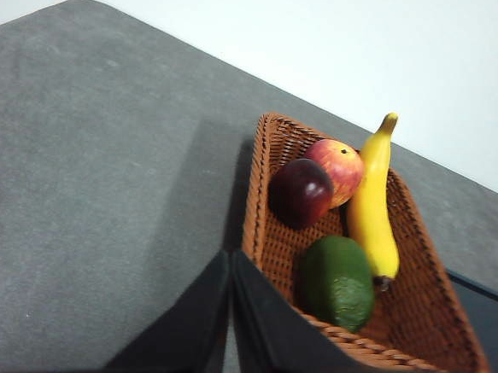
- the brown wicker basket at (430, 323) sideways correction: 6.5 in right
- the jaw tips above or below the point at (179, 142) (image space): below
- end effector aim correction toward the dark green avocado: 3.0 in right / 4.3 in down
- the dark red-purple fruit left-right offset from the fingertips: 2.6 in right
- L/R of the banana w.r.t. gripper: right
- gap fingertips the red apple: 12.1 in
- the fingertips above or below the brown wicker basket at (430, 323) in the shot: above
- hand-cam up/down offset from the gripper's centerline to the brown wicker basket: 6.4 in down
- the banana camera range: 16.1 in
